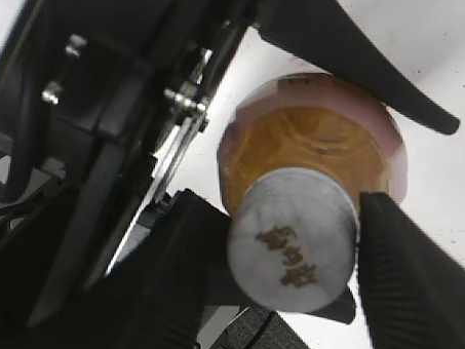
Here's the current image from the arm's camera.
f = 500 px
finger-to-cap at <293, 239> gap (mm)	11
